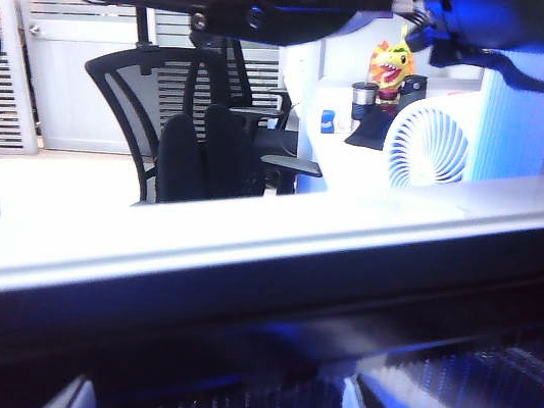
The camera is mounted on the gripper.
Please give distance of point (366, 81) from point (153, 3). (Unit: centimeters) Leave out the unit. 135.4
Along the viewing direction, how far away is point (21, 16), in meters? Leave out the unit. 2.747
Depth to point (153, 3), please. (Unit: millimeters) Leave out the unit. 173
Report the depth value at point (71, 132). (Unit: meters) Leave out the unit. 3.008
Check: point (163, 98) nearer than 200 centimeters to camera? Yes
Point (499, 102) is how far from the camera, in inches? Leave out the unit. 13.8
